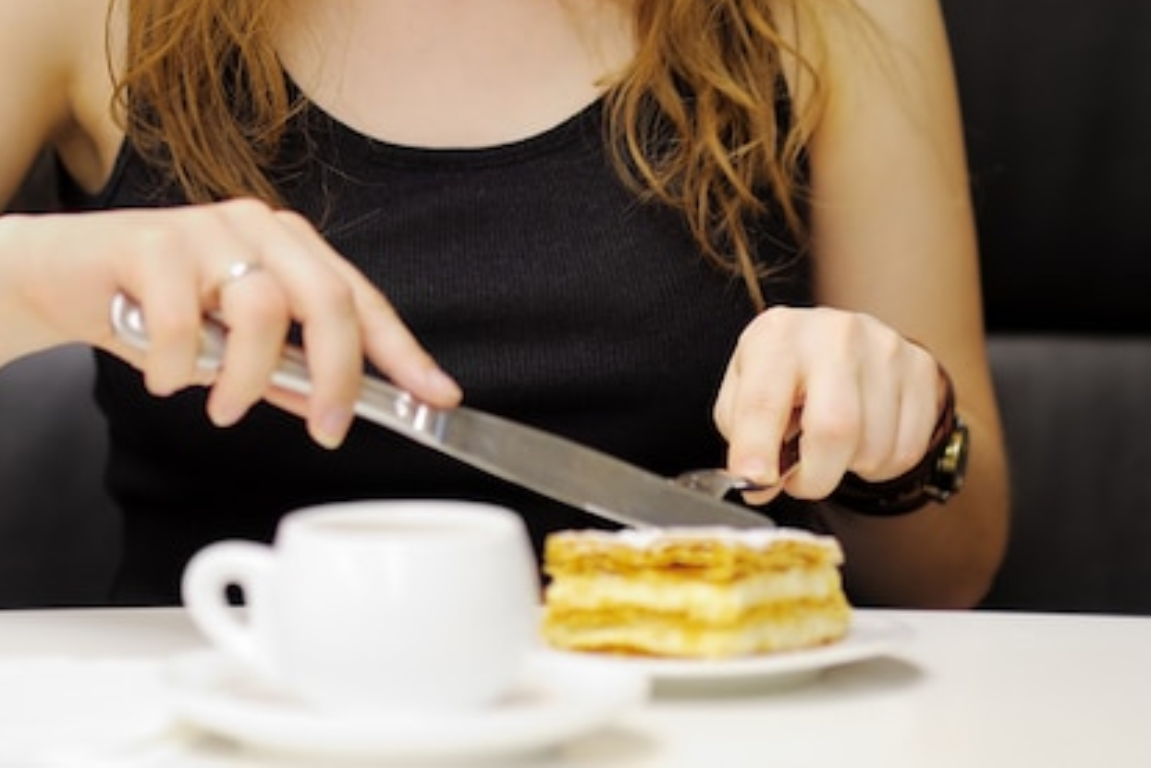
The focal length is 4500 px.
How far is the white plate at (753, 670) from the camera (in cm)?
148.9
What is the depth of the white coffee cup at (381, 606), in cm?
136.2
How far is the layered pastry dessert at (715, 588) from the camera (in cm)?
150.2
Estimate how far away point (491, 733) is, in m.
1.367
